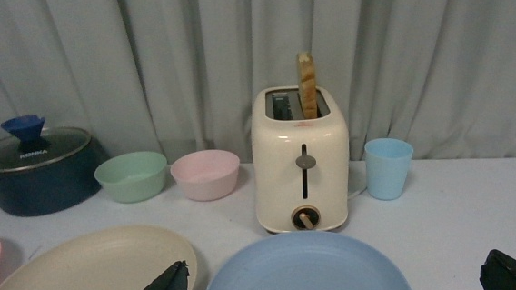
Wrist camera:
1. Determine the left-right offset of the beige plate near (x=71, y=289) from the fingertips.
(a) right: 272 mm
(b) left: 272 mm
(b)
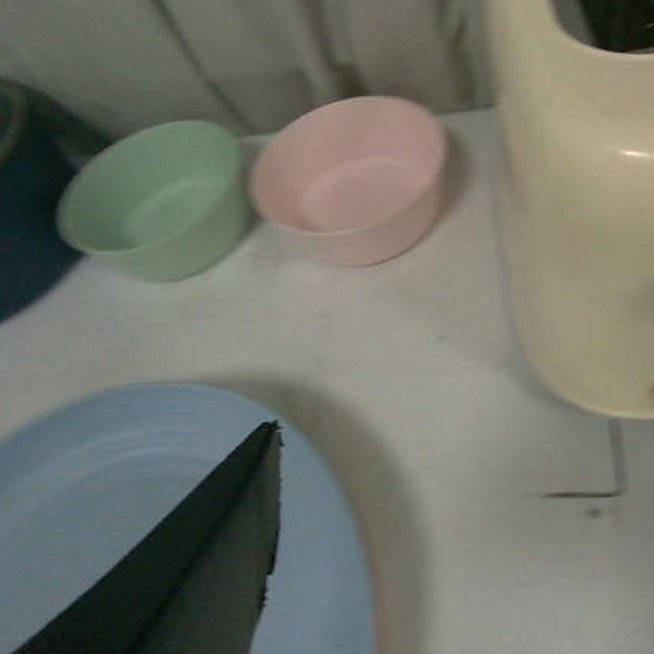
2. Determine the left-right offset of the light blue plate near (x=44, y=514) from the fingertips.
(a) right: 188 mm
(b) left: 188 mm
(b)
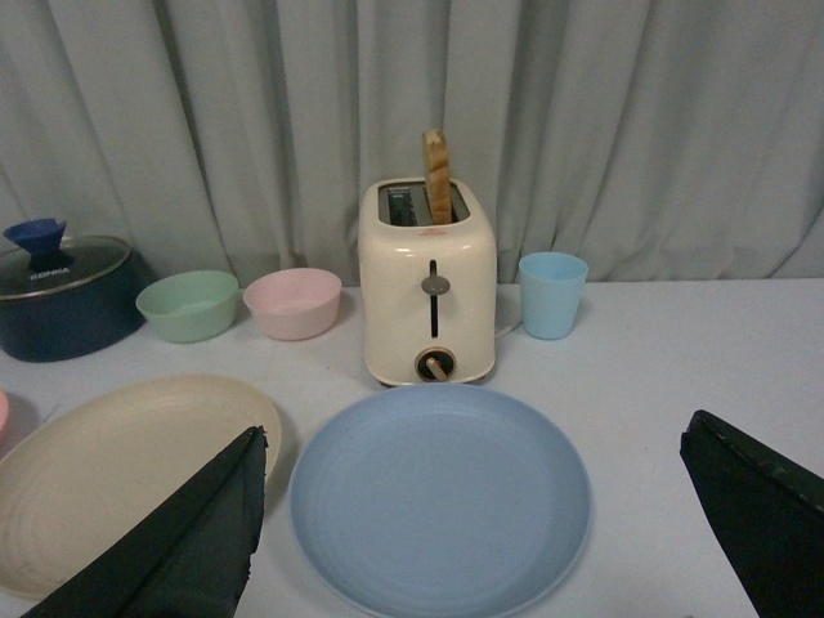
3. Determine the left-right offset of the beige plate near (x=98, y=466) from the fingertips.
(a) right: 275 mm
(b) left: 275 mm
(b)
